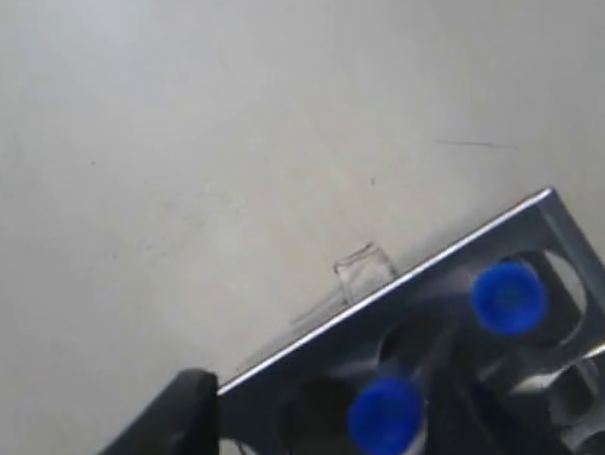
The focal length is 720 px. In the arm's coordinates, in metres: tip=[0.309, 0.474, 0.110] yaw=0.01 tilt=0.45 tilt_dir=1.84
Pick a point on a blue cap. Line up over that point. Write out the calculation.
Blue cap: pixel (386, 413)
Where the gripper would land: (342, 391)
Offset right in the picture ≈ 0.010 m
Offset up in the picture ≈ 0.002 m
Picture right, in the arm's axes = (cos(yaw), sin(yaw)) = (cos(0.01), sin(0.01)) = (1.000, 0.010)
Picture up, in the arm's axes = (-sin(yaw), cos(yaw)) = (-0.010, 1.000)
Move = offset right × picture right + offset up × picture up = 0.010 × (1.000, 0.010) + 0.002 × (-0.010, 1.000) = (0.010, 0.002) m
Target = tip + move = (0.309, 0.474) + (0.010, 0.002) = (0.319, 0.476) m
Distance to move = √(0.010² + 0.002²) = 0.010 m
Already lined up (within 0.02 m)? 0.010 < 0.02, so yes
